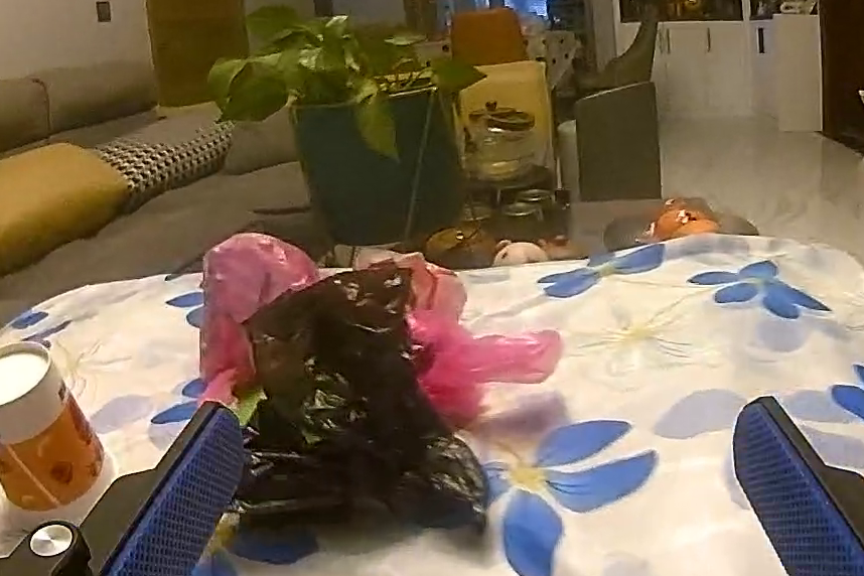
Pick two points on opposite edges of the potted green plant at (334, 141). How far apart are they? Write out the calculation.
True span ~ 20.5 cm
Opposite edges: (322, 217), (354, 25)
Span in pixels = sqrt((354 - 322)**2 + (217 - 25)**2) = 195 px
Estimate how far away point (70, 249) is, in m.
1.361
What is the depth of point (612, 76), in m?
3.711
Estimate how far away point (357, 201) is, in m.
0.634
